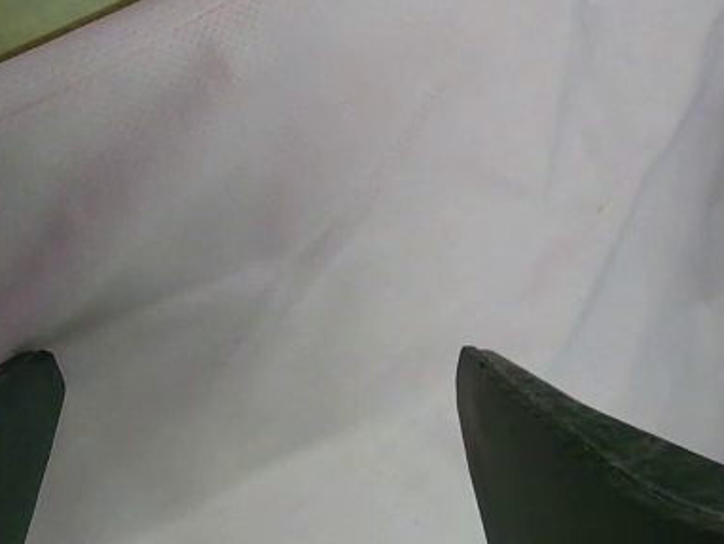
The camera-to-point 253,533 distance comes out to 0.193 metres.
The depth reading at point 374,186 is 0.185 metres.
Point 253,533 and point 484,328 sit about 0.090 metres from each other.
